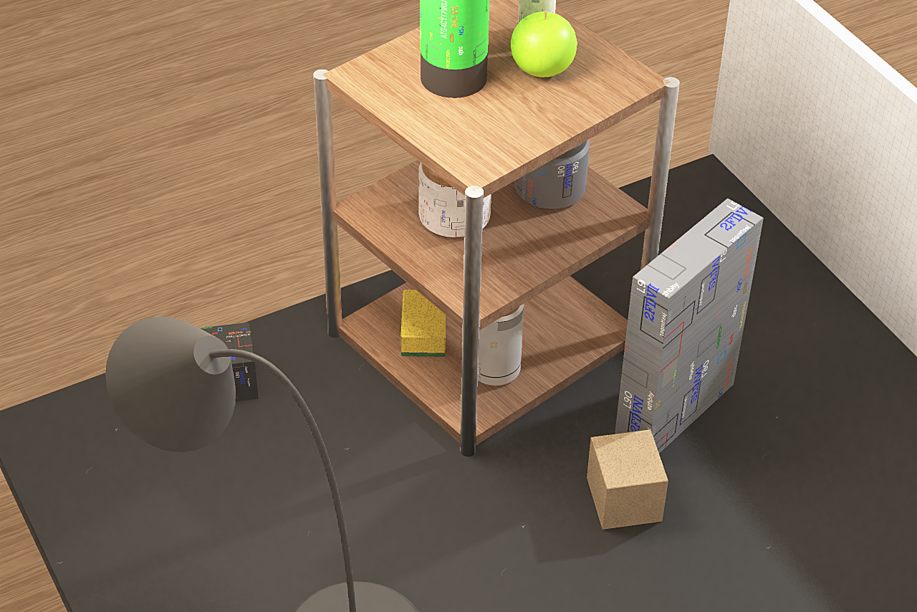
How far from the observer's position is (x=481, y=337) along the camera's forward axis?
215.1 cm

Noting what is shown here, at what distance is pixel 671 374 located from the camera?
2056 millimetres

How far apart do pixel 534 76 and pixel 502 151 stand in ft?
0.462

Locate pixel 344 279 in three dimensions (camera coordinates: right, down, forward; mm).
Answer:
(-226, -54, 3494)

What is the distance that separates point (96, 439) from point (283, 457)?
233 mm

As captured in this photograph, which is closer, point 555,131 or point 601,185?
point 555,131

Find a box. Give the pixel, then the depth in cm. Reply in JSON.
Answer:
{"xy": [688, 324], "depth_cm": 201.9}

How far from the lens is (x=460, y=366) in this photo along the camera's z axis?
223.1 centimetres

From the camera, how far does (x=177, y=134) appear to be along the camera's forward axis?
3.812 m

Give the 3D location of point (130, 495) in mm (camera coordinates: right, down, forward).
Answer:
(-393, 227, 2096)

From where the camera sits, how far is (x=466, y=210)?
1.869 metres

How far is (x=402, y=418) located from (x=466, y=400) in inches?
5.58

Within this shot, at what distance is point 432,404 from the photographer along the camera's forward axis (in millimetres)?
2184

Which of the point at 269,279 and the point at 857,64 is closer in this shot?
the point at 857,64

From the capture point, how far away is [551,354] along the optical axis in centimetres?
224.8

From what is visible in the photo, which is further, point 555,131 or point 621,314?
point 621,314

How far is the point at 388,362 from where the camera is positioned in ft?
7.331

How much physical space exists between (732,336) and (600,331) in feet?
0.653
